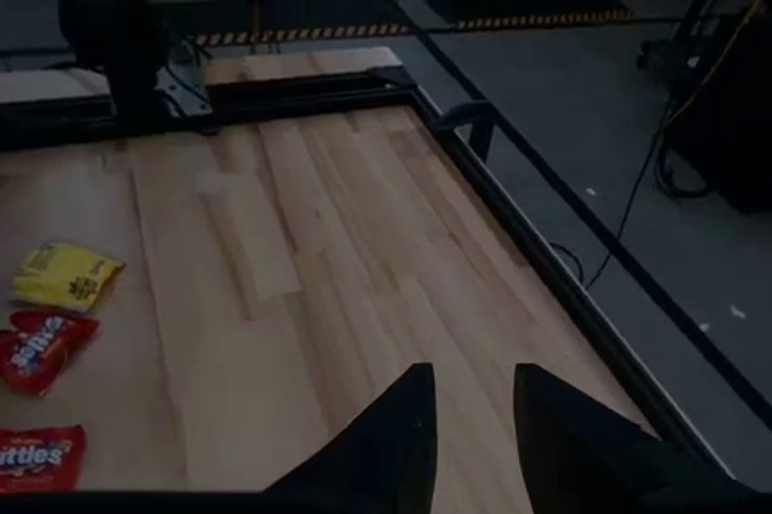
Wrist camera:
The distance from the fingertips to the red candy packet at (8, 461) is 424 mm.
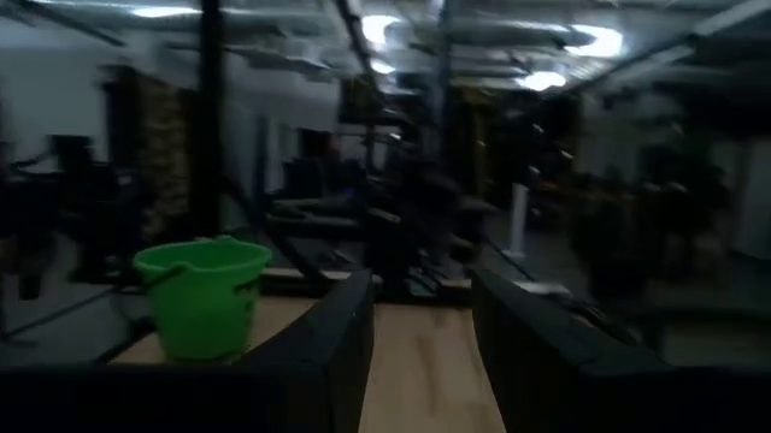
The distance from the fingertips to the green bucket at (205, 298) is 431 mm.
